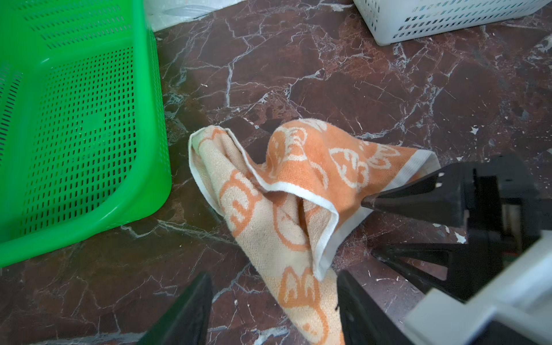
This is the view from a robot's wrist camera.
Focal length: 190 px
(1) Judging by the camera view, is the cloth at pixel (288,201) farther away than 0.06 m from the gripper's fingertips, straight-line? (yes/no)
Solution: yes
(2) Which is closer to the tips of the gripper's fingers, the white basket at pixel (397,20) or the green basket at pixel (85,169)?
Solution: the green basket
